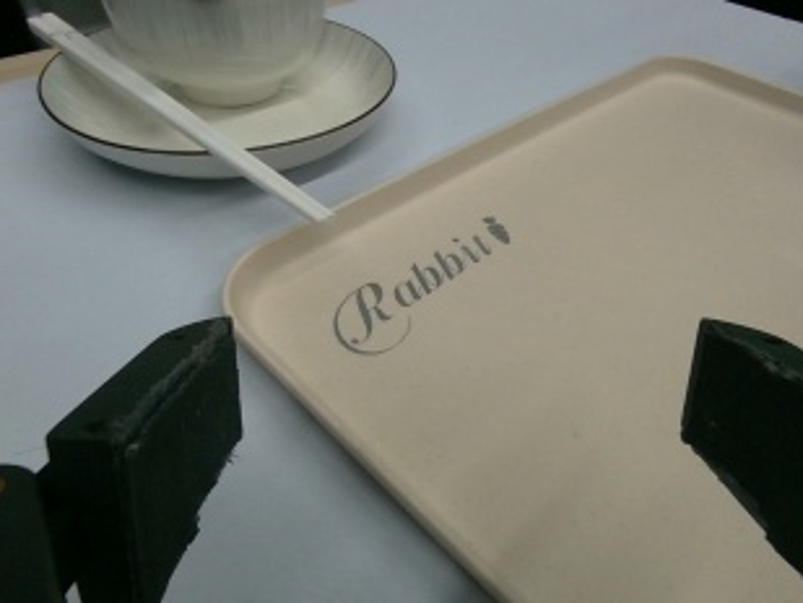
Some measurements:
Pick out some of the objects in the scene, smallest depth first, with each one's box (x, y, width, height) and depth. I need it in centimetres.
1. white cup: [101, 0, 224, 107], 27.1 cm
2. white plastic stick: [29, 13, 304, 208], 28.7 cm
3. white saucer: [39, 21, 359, 158], 33.6 cm

